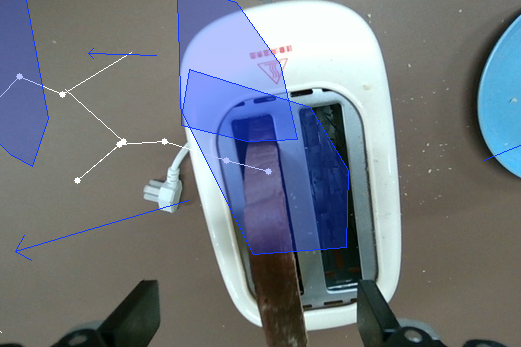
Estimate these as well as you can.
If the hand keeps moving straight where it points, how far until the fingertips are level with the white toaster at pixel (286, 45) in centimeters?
About 3.3 cm.
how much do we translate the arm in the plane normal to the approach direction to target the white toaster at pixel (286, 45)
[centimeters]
Right by 1.4 cm and up by 12.4 cm.
